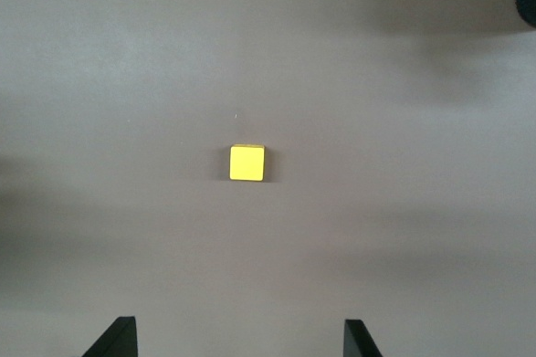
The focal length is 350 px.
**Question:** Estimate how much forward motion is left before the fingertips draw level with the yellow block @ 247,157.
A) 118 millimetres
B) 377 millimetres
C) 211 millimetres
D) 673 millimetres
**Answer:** B

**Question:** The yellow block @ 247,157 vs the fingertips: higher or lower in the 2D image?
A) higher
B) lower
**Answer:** A

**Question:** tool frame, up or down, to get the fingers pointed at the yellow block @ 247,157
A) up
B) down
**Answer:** A

